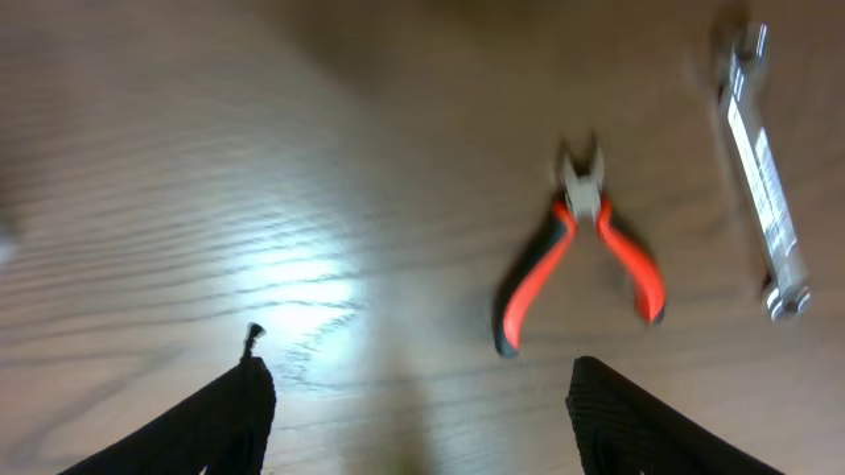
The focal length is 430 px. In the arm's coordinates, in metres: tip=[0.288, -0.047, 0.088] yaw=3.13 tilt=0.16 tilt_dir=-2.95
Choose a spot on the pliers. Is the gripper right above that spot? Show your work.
Pliers: pixel (578, 202)
Spot straight below the gripper: (382, 227)
Gap right in the picture ≈ 0.085 m
Gap up in the picture ≈ 0.011 m
Picture right, in the arm's axes = (cos(yaw), sin(yaw)) = (cos(3.13), sin(3.13)) = (-1.000, 0.012)
Picture up, in the arm's axes = (-sin(yaw), cos(yaw)) = (-0.012, -1.000)
Move = gap right * picture right + gap up * picture up = 0.085 * (-1.000, 0.012) + 0.011 * (-0.012, -1.000) = (-0.085, -0.010) m
New position = tip + move = (0.288, -0.047) + (-0.085, -0.010) = (0.203, -0.057) m
Length of the move = sqrt((-0.085)^2 + (-0.010)^2) = 0.086 m
Lined up (within 0.02 m)? 0.086 >= 0.02, so no
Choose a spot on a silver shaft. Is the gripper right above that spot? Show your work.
Silver shaft: pixel (741, 60)
Spot straight below the gripper: (382, 227)
Gap right in the picture ≈ 0.150 m
Gap up in the picture ≈ 0.070 m
Picture right, in the arm's axes = (cos(yaw), sin(yaw)) = (cos(3.13), sin(3.13)) = (-1.000, 0.012)
Picture up, in the arm's axes = (-sin(yaw), cos(yaw)) = (-0.012, -1.000)
Move = gap right * picture right + gap up * picture up = 0.150 * (-1.000, 0.012) + 0.070 * (-0.012, -1.000) = (-0.151, -0.068) m
New position = tip + move = (0.288, -0.047) + (-0.151, -0.068) = (0.137, -0.115) m
Length of the move = sqrt((-0.151)^2 + (-0.068)^2) = 0.166 m
Lined up (within 0.02 m)? 0.166 >= 0.02, so no
